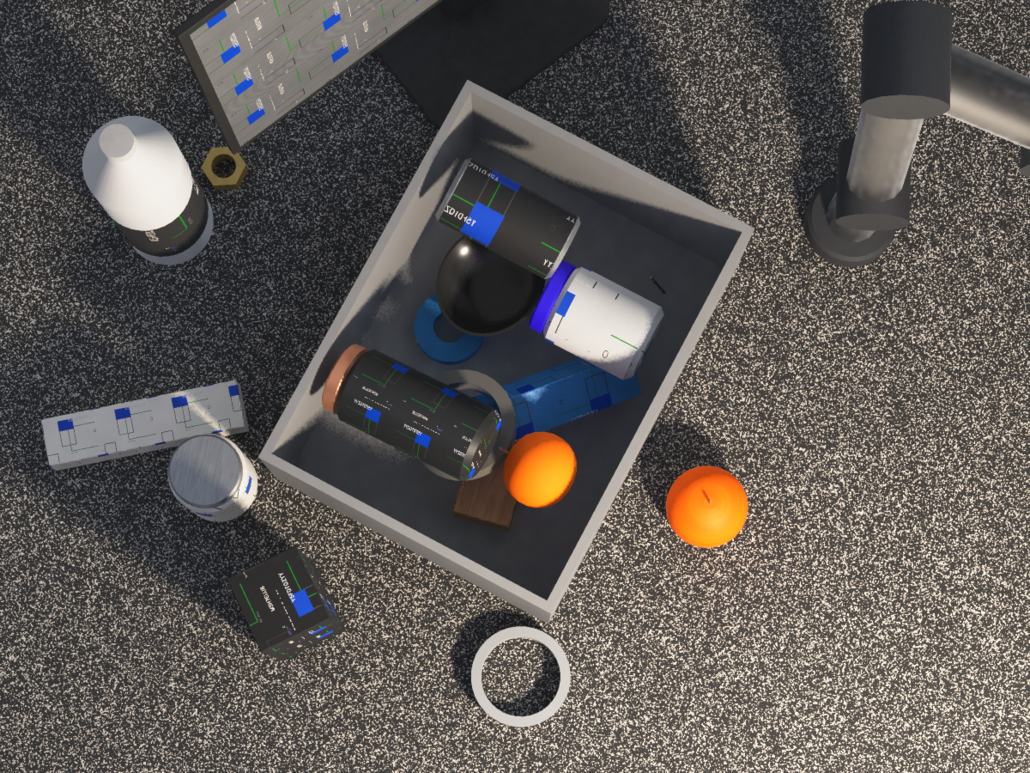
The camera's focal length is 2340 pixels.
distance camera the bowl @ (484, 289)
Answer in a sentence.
The estimated depth of the bowl @ (484, 289) from the camera is 228 centimeters.
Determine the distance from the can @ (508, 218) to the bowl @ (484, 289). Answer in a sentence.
The distance separating the can @ (508, 218) and the bowl @ (484, 289) is roughly 16 centimeters.
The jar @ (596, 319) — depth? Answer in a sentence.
The scene depth at the jar @ (596, 319) is 216 centimeters.
